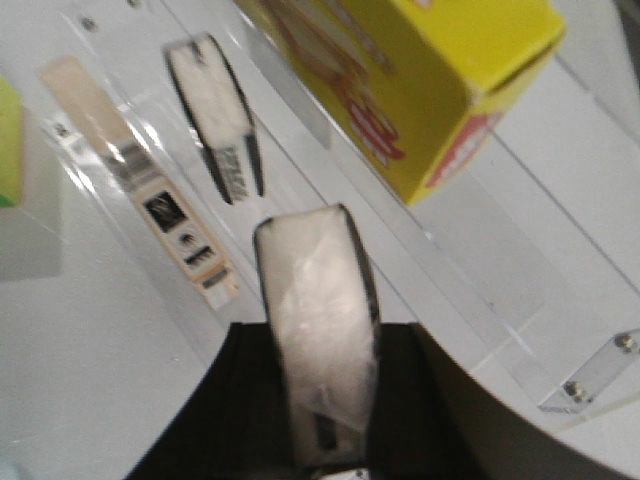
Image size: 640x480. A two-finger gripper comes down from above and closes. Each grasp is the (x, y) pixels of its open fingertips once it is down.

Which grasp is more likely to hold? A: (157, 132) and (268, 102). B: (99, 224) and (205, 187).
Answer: A

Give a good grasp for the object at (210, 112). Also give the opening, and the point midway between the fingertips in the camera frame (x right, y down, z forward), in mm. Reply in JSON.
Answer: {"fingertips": [[168, 141], [263, 109]], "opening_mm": 51, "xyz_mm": [-51, -53, 253]}

